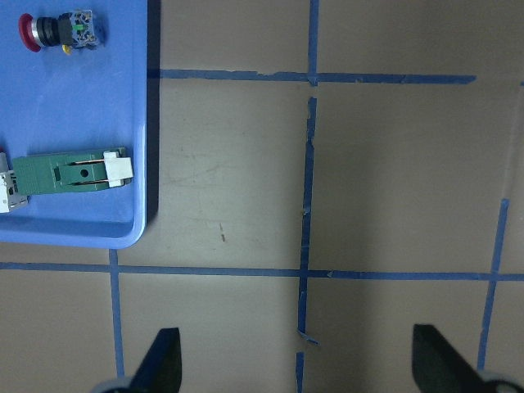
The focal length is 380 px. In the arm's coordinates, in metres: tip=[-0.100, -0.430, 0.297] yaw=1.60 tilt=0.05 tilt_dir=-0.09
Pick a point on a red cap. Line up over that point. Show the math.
Red cap: at (24, 22)
Spot straight below the gripper: (277, 203)
Gap right in the picture ≈ -0.258 m
Gap up in the picture ≈ 0.205 m
Picture right, in the arm's axes = (cos(yaw), sin(yaw)) = (cos(1.60), sin(1.60)) = (-0.029, 1.000)
Picture up, in the arm's axes = (-sin(yaw), cos(yaw)) = (-1.000, -0.029)
Move = gap right × picture right + gap up × picture up = -0.258 × (-0.029, 1.000) + 0.205 × (-1.000, -0.029) = (-0.198, -0.264) m
Target = tip + move = (-0.100, -0.430) + (-0.198, -0.264) = (-0.298, -0.694) m
Distance to move = √((-0.198)² + (-0.264)²) = 0.330 m
Lined up already (within 0.02 m)? 0.330 ≥ 0.02, so no
